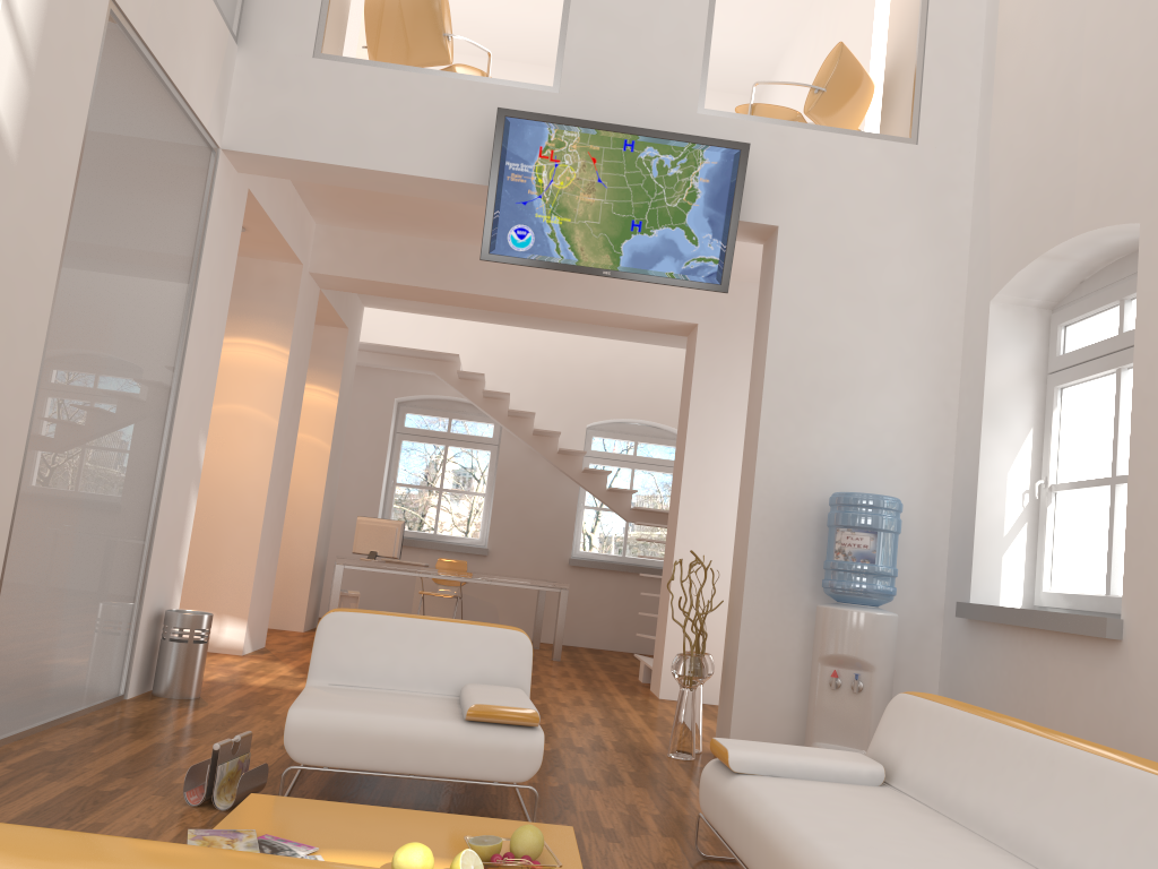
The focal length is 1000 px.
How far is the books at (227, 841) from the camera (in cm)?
253.3
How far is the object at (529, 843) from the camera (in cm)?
270.9
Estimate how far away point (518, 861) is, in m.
2.60
